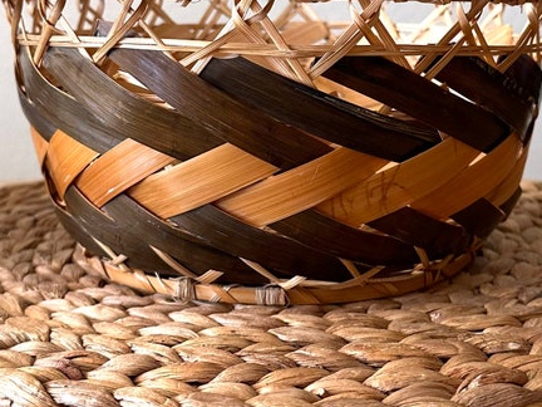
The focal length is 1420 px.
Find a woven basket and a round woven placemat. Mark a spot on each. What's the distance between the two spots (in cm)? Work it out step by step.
Woven basket: at (280, 130), depth ≈ 55.4 cm
Round woven placemat: at (292, 358), depth ≈ 53.0 cm
Gap across the image ≈ 8.6 cm
Depth gap = 55.4 - 53.0 = 2.4 cm
Distance = √(gap across the image² + depth gap²) = √(8.6² + 2.4²) = 8.9 cm
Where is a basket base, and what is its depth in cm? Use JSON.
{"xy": [275, 289], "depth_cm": 59.5}
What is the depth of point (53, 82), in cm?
61.2
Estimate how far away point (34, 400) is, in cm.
50.2
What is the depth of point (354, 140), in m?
0.559
